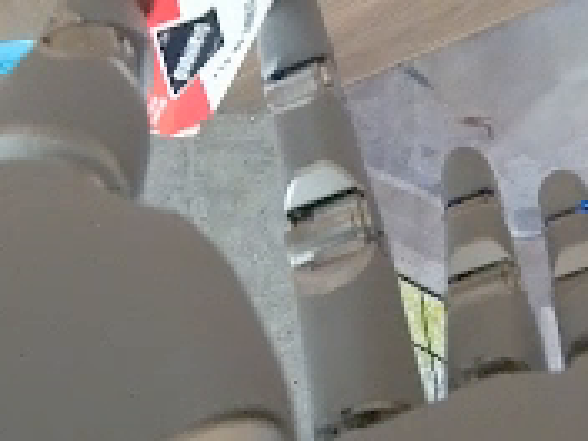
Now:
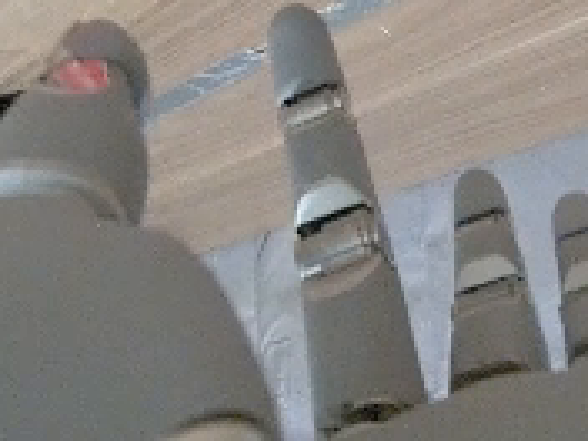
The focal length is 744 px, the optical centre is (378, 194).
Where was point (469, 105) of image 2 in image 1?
out of view
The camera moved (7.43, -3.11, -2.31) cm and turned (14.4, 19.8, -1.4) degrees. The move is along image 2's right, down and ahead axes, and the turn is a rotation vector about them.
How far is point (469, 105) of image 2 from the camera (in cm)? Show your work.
Same point in image 1: out of view, so can't triangulate
Depth by eye ≈ 44.5 cm
